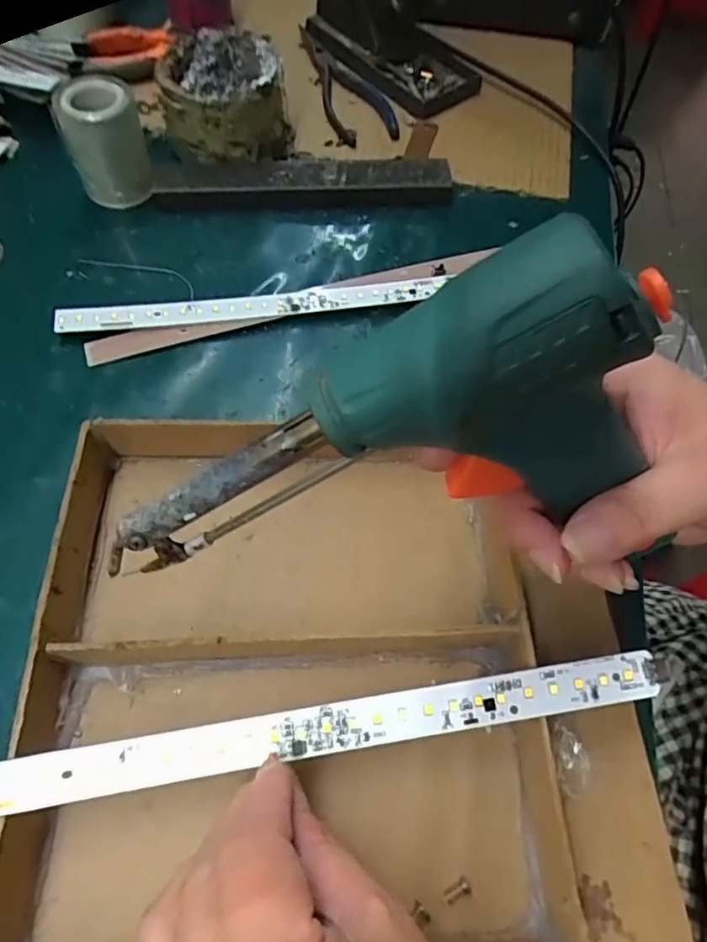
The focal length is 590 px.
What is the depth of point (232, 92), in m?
0.39
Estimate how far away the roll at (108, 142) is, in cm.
39.6
